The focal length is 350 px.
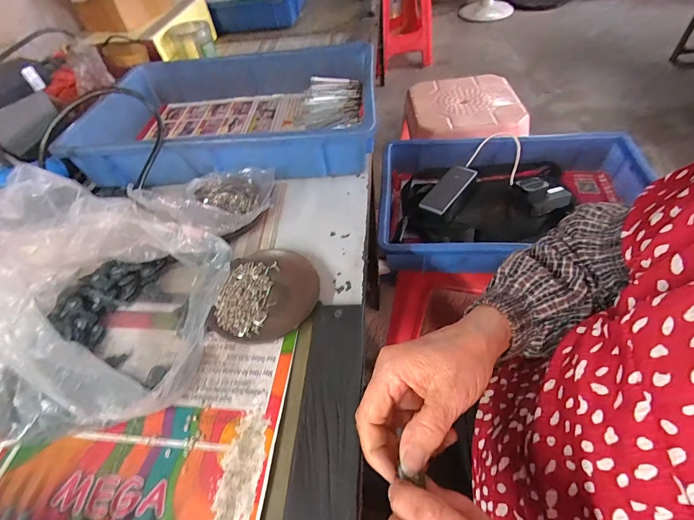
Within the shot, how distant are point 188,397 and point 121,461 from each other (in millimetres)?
65

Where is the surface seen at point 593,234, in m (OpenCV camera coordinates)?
(0.229, -0.024, 0.326)

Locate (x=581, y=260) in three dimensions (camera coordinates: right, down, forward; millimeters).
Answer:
(216, 1, 323)

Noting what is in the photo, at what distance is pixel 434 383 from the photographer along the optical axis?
232 mm

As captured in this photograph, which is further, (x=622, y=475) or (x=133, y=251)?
(x=133, y=251)

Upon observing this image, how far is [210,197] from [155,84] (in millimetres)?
359

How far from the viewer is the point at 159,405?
0.288 m

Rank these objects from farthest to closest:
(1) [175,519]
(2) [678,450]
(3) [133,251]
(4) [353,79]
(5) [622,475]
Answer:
1. (4) [353,79]
2. (3) [133,251]
3. (1) [175,519]
4. (5) [622,475]
5. (2) [678,450]

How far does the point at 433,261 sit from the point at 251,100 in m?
0.467

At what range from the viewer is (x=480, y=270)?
54.7cm

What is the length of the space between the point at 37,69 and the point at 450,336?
0.697m

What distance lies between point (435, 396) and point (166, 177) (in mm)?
473

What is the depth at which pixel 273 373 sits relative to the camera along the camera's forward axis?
316 mm

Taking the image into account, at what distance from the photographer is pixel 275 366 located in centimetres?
31.9

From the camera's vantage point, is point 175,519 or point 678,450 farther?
point 175,519

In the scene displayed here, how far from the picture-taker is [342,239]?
0.419 m

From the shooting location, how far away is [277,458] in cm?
27.2

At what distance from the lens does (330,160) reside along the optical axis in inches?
18.61

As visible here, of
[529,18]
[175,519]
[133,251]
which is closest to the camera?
[175,519]

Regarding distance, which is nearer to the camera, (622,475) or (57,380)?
(622,475)

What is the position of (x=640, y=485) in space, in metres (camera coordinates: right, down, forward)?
(0.167, 0.128, 0.200)

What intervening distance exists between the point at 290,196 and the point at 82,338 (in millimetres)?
276

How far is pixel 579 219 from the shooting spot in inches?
13.38
